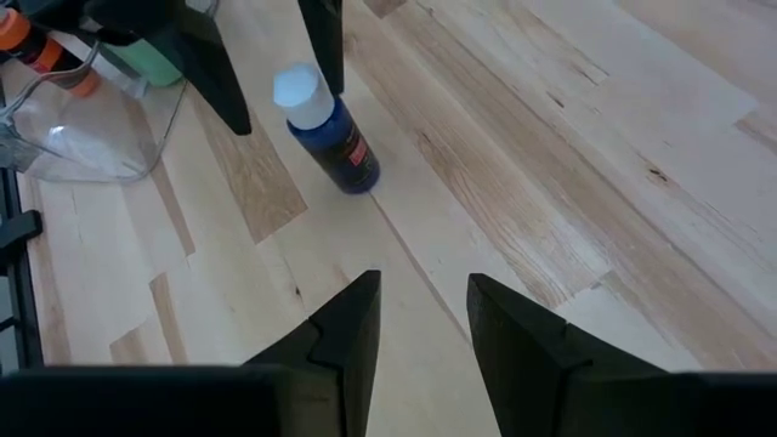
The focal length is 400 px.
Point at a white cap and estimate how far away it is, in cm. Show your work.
Position in the image: (304, 97)
Edge pixels: (287, 69), (317, 125)
Apparent size = √((317 − 287)² + (125 − 69)²) = 64 px
Physical size ≈ 3.1 cm
Depth = focal length × physical size ÷ apparent size = 400 × 3.1 ÷ 64 = 19.4 cm
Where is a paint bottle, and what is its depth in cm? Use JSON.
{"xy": [28, 44], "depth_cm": 34.2}
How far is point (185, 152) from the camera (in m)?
0.334
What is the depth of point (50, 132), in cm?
38.8
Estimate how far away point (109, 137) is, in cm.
36.4
